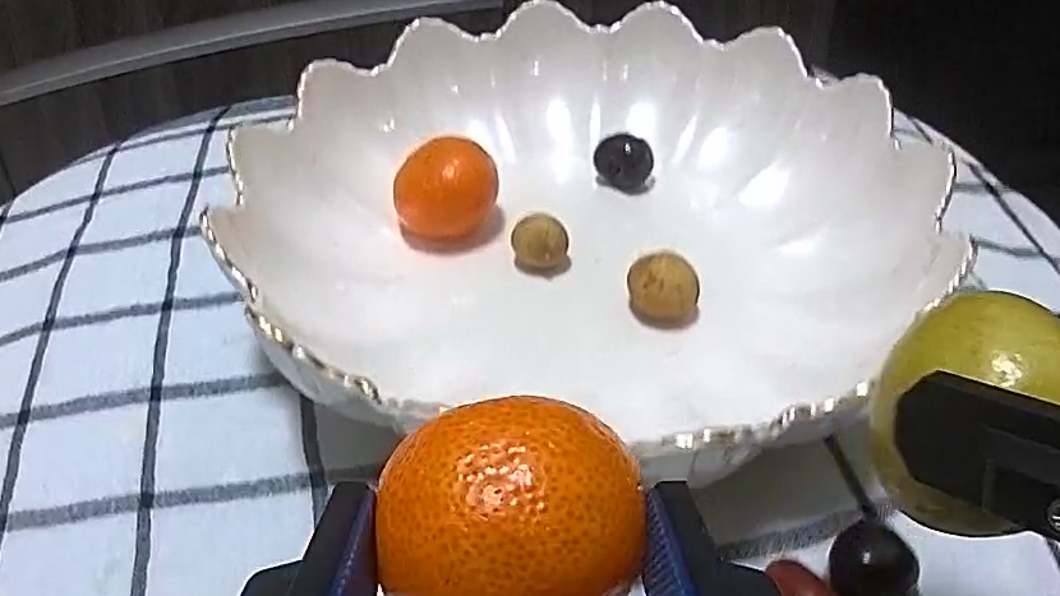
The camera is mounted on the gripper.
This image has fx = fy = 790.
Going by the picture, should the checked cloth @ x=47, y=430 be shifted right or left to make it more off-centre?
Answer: left
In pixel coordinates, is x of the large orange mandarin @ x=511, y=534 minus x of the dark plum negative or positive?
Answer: negative
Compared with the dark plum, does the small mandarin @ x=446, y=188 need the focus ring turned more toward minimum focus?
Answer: no
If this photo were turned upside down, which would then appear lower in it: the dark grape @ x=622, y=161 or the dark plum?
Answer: the dark grape
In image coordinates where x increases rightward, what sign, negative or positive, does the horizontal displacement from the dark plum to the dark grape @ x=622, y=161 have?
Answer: negative
